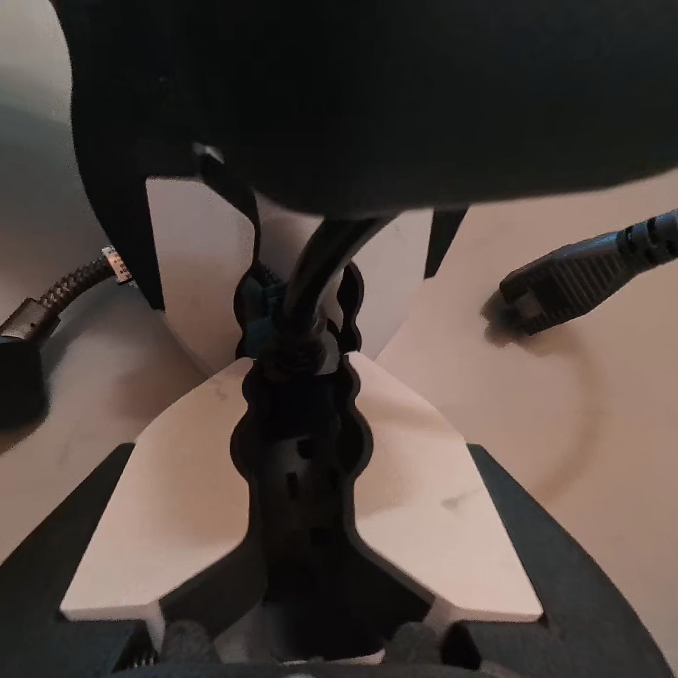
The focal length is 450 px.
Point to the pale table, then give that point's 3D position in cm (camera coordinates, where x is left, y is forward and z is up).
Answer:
(631, 435), at (-12.5, 20.2, -4.4)

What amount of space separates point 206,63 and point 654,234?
0.599 ft

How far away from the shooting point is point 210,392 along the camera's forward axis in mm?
106

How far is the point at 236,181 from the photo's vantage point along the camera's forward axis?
12.3 centimetres

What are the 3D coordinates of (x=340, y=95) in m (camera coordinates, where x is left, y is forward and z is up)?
(0.000, 0.034, 0.017)

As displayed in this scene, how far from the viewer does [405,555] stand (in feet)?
0.224

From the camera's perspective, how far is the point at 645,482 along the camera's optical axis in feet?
0.633

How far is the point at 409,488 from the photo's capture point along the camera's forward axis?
8.2cm

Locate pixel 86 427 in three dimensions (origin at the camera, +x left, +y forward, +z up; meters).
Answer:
(0.104, 0.170, -0.037)

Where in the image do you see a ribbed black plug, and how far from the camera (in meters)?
(574, 274), 0.187 meters

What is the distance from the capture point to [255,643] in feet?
0.474

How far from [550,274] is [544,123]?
0.170 metres

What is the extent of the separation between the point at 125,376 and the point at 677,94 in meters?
0.189

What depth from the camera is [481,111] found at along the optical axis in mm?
34

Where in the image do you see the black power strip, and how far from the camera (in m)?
[301, 469], 0.144 m

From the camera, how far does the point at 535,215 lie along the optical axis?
249 mm

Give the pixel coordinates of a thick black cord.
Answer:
[319,262]

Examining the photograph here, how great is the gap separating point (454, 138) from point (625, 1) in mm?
11
